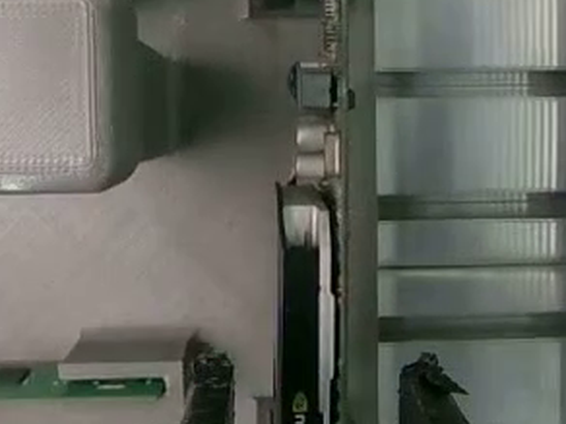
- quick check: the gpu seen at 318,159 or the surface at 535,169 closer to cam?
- the gpu seen at 318,159
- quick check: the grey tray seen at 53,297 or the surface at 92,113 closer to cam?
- the surface at 92,113
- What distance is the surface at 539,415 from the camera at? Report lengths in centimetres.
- 25.8 cm
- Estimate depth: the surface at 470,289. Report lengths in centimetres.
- 25.3 cm
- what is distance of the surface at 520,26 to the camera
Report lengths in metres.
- 0.242 m
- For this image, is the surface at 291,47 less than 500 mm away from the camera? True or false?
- true
